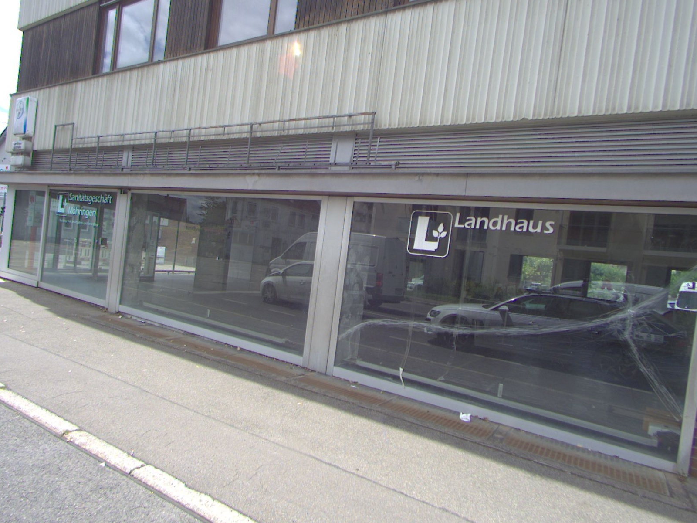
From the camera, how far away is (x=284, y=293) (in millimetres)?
12579

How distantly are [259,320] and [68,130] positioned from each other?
5790mm

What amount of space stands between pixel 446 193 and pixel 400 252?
44.1ft

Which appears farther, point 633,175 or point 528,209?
point 528,209

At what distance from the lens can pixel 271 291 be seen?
41.6ft

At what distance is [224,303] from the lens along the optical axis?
1045 centimetres

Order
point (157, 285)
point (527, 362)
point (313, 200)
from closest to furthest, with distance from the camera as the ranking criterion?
point (313, 200) < point (527, 362) < point (157, 285)

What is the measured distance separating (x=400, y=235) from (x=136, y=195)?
1165cm

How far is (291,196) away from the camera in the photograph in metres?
6.03

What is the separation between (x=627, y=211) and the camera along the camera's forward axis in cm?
409

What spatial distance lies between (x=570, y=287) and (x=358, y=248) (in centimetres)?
1065

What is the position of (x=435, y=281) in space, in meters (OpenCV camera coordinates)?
(3.53, 0.80, 17.63)

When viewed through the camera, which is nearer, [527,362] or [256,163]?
[256,163]

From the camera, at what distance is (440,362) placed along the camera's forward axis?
6781 mm

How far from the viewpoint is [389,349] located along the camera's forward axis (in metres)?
7.29

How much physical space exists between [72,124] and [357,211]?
7068mm

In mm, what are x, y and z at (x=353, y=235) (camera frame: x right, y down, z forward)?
(70, -332, 5741)

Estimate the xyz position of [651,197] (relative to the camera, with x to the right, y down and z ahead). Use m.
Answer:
(2.53, -0.52, 3.71)

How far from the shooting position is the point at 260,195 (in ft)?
20.9

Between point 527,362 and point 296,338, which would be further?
point 527,362

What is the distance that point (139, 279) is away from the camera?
27.5ft

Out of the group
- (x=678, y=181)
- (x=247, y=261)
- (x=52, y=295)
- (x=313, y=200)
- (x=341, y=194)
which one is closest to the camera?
(x=678, y=181)

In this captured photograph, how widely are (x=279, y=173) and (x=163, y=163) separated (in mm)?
3036
